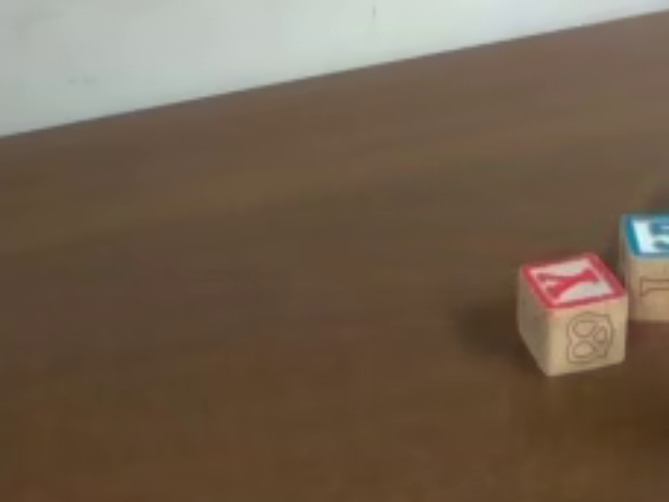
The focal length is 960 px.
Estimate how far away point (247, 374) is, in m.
0.384
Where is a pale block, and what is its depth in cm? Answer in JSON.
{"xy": [573, 297], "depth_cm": 34.0}
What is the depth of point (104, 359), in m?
0.408
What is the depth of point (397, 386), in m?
0.362
